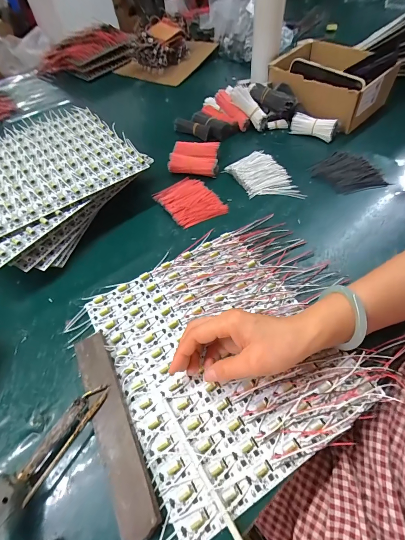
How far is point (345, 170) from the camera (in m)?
0.511
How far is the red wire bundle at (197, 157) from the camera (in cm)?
56.6
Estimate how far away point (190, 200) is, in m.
0.503
